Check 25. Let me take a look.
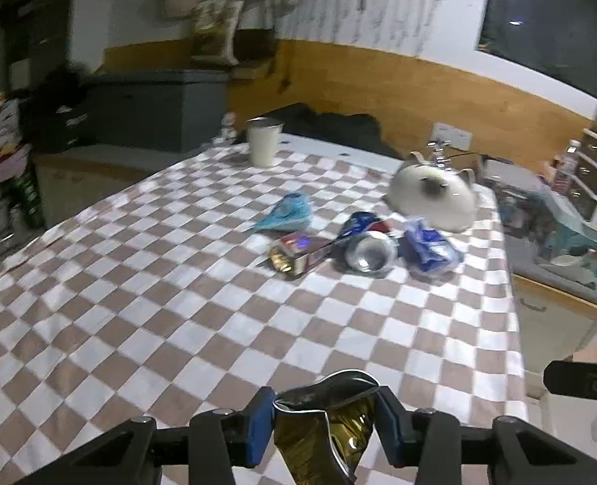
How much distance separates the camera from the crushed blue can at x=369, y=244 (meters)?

~0.484 m.

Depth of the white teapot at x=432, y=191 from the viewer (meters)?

~0.642 m.

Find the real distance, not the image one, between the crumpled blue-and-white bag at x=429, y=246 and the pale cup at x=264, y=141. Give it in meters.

~0.467 m.

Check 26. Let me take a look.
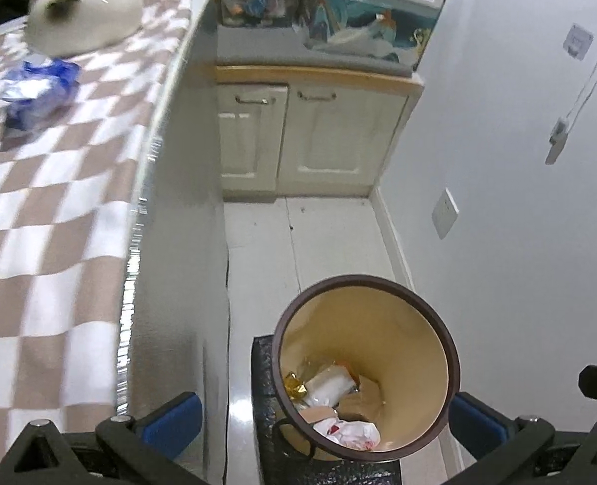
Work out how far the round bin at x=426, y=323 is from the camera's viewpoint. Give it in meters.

~0.481 m.

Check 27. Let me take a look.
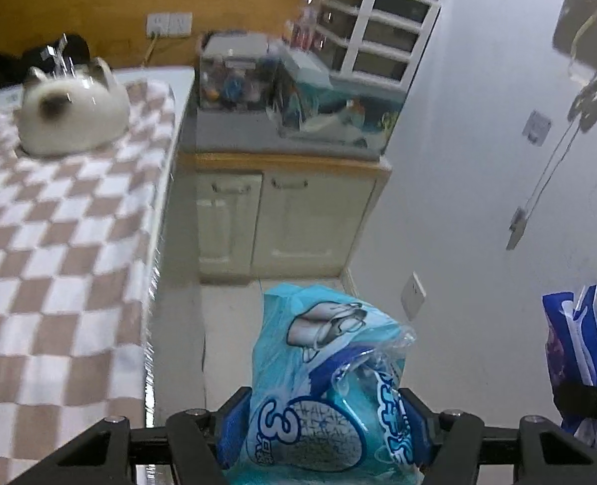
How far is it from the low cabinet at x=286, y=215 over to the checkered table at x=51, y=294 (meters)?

~0.901 m.

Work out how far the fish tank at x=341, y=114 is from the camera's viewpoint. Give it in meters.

~0.987 m.

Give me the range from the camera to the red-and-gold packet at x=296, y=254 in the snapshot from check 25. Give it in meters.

~0.477 m.

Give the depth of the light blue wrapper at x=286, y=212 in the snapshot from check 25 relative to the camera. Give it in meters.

~0.553 m.

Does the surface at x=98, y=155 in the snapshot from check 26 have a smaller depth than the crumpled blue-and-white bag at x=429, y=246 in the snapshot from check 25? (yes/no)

Yes.

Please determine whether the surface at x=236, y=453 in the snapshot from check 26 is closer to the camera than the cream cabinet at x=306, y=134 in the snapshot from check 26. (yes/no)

Yes.

